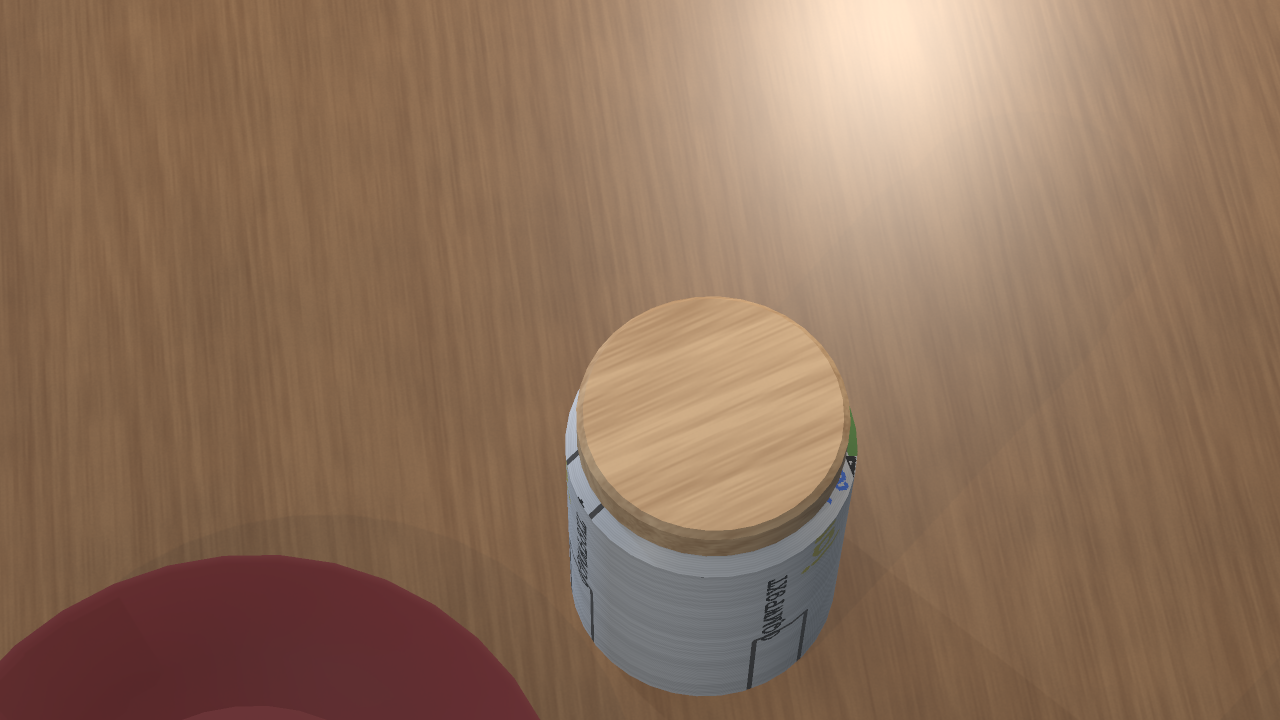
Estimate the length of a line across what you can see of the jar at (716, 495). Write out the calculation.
Actual size ≈ 8.3 cm
Edge pixels: (567, 500), (851, 492)
Apparent size = √((851 - 567)² + (500 - 492)²) = 284 px
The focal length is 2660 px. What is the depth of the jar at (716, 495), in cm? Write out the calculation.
Distance = focal length × actual size / apparent size = 2660 × 8.3 / 284 = 77.7 cm
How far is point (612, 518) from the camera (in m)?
0.77
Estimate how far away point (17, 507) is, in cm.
88.2
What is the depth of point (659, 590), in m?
0.78
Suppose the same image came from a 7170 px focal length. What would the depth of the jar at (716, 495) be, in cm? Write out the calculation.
Distance = focal length × actual size / apparent size = 7170 × 8.3 / 284 = 209.5 cm
